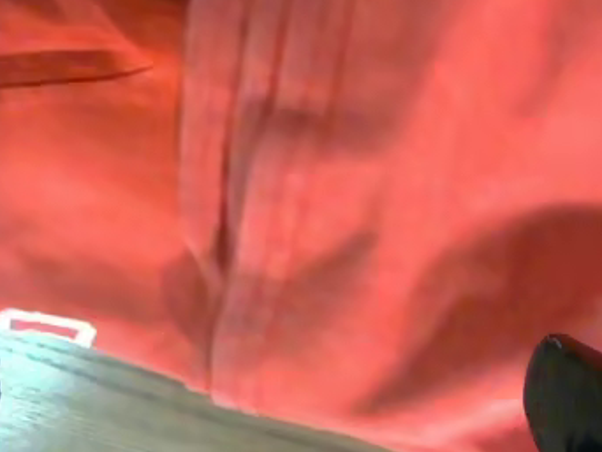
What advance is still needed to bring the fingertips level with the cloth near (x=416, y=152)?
About 74 mm.
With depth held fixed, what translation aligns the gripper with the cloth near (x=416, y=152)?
43 mm right and 4 mm up.
